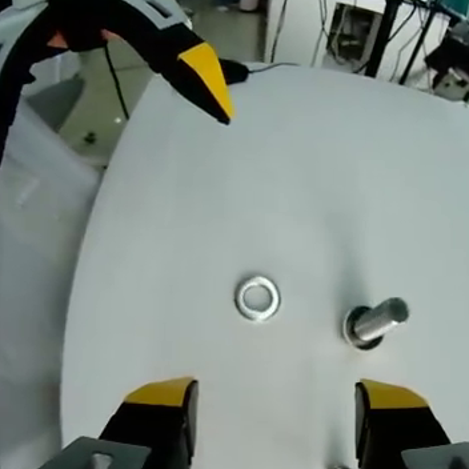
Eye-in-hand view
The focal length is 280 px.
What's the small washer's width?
approximately 34 millimeters

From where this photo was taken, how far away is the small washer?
approximately 216 millimeters

